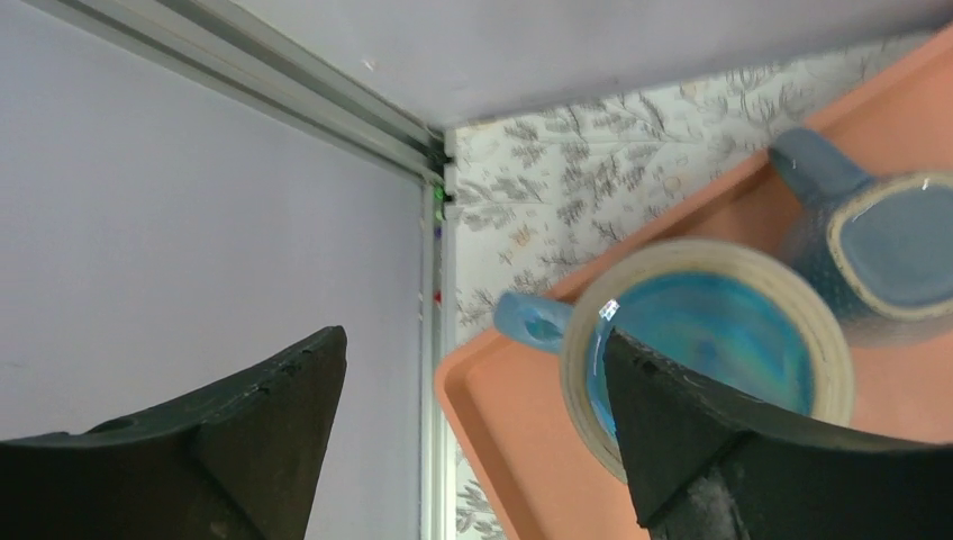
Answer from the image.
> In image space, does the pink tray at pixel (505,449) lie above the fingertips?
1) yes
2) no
2
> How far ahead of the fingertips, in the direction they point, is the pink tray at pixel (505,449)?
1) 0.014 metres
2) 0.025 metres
2
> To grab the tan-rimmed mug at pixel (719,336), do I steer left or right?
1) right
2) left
1
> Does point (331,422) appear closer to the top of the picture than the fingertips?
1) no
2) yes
1
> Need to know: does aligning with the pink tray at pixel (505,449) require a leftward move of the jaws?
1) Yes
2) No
2
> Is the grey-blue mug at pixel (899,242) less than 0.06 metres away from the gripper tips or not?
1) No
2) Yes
1
